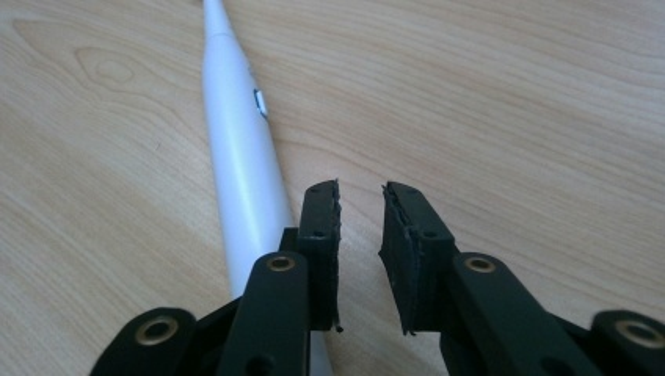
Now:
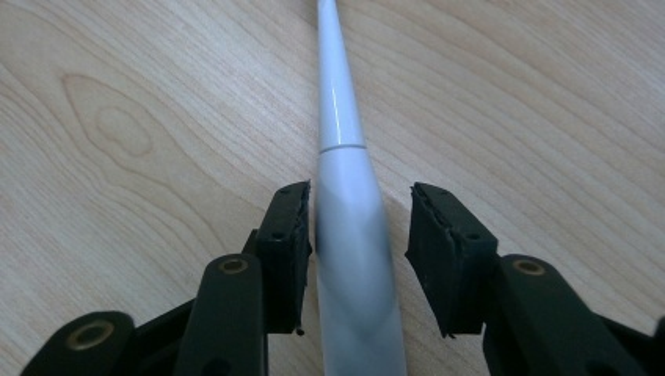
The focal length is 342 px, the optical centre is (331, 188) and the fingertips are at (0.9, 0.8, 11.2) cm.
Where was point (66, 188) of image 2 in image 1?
[72, 109]
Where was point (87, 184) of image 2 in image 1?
[87, 104]
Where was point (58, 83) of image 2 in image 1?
[72, 54]
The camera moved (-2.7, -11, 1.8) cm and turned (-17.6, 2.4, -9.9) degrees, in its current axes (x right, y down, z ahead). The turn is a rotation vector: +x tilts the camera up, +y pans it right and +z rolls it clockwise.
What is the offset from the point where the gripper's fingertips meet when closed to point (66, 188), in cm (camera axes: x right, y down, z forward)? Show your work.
In image 1: (72, 109)
Lens distortion: small
Corrected for the turn = (72, 109) rotated by (17.6, -2.4, 9.9) degrees = (35, -77)
Parallax in y = -77 - 188 = -265 px
Pixels from centre = -77 - 188 = -265 px
Depth = (focal length × move down - pixels from centre × move ahead) / parallax = (342 × (-11) - (-265) × 1.8) / (-265) = (-3762 - (-477)) / (-265) = -3285 / (-265) = 12.4 cm
Right of the camera = (x - centre x) × depth / focal length = (66 - 331) × 12.4 / 342 = -9.6 cm
Down from the camera = (y - centre y) × depth / focal length = (188 - 188) × 12.4 / 342 = 0.0 cm
From the fingertips = (right, down, depth) - fingertips = (-9.6, 0.0, 12.4) - (0.9, 0.8, 11.2) = (-10.5, -0.8, 1.2) cm
Is that point where the fingertips would close? no
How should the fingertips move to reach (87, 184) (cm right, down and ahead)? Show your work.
In image 1: (87, 104)
Lens distortion: small
Corrected for the turn = (87, 104) rotated by (17.6, -2.4, 9.9) degrees = (54, -80)
Parallax in y = -80 - 184 = -264 px
Pixels from centre = -80 - 188 = -268 px
Depth = (focal length × move down - pixels from centre × move ahead) / parallax = (342 × (-11) - (-268) × 1.8) / (-264) = (-3762 - (-482.4)) / (-264) = -3279.6 / (-264) = 12.4 cm
Right of the camera ≈ -9.0 cm
Down from the camera ≈ -0.2 cm
From the fingertips = (right, down, depth) - fingertips = (-9.0, -0.2, 12.4) - (0.9, 0.8, 11.2) = (-9.9, -1.0, 1.2) cm
Is that point where the fingertips would close? no
